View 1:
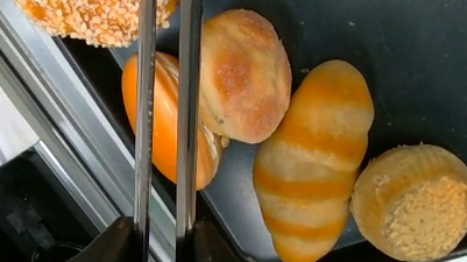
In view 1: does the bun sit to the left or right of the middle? right
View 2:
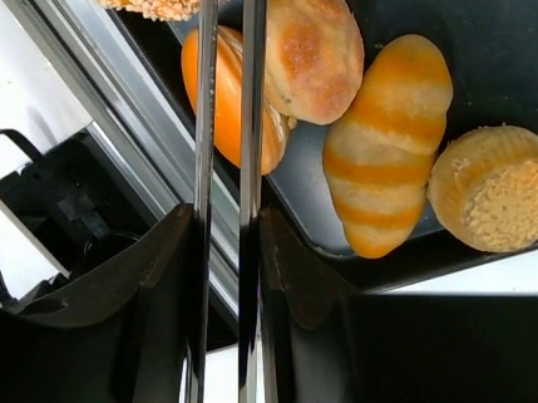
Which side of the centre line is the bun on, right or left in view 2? right
